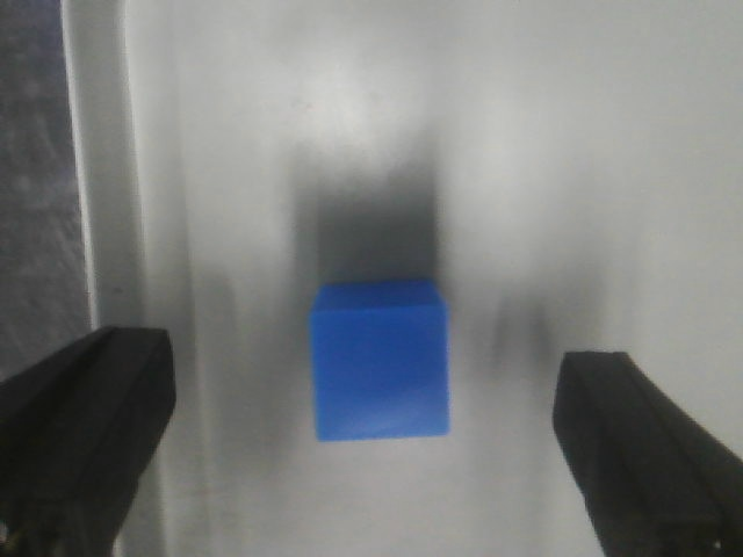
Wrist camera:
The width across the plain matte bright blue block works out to 0.033 m.
